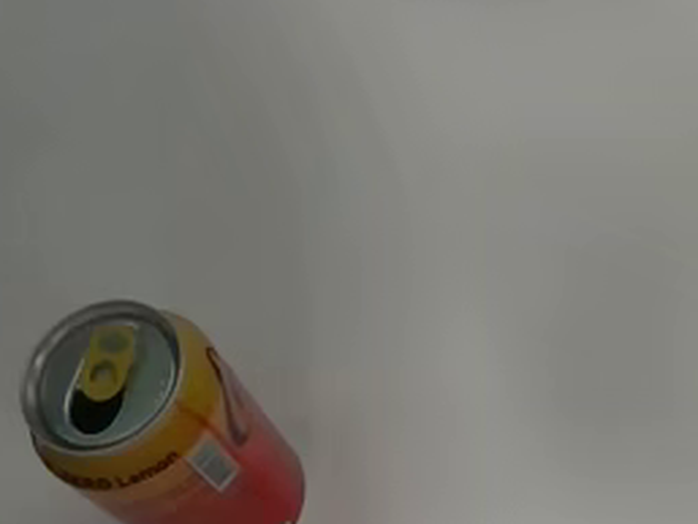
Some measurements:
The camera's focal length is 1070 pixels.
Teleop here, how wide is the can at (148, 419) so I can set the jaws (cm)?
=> 6.3
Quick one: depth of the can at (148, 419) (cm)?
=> 33.7
